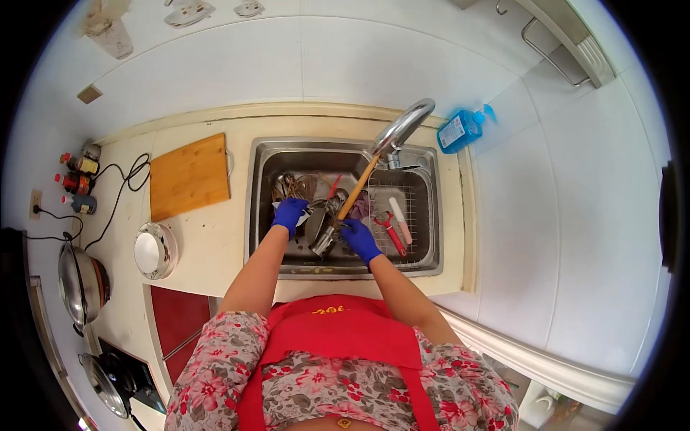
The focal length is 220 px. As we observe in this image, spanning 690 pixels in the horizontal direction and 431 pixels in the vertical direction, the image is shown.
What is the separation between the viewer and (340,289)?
0.59 meters

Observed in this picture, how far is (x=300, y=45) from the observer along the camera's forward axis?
377 millimetres

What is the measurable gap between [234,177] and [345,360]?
1.925 ft

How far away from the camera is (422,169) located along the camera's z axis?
0.70 m

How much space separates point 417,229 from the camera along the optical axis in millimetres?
726

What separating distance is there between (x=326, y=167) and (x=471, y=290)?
699mm

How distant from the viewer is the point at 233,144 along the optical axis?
0.63m

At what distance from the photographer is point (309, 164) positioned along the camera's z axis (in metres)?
0.83

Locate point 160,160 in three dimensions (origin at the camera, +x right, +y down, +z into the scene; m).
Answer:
(-0.629, -0.203, 0.572)

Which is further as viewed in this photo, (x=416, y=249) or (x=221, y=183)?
(x=416, y=249)

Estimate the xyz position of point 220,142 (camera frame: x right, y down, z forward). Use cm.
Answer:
(-38.2, -24.2, 60.8)

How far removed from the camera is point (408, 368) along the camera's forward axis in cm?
19.9

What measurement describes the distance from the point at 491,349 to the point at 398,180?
0.65 metres

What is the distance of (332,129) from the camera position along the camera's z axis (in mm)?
661

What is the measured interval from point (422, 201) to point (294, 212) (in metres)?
0.44

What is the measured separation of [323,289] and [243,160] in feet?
1.48

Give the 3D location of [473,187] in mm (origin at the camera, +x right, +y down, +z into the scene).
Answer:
(452, -103, 640)

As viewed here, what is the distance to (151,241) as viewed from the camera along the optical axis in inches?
18.63

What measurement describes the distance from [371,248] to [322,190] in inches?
15.08
